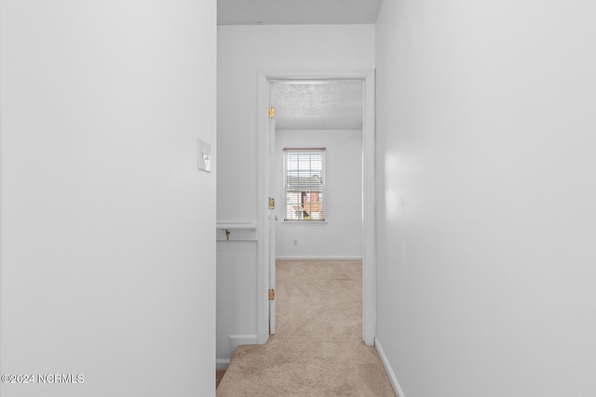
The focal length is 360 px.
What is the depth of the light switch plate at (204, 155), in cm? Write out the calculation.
Edges: (204, 140), (204, 171)
Actual size ≈ 12.2 cm
Size in the image = 171 - 140 = 31 px
Depth = focal length × actual size / size in the image = 360 × 12.2 / 31 = 141.7 cm
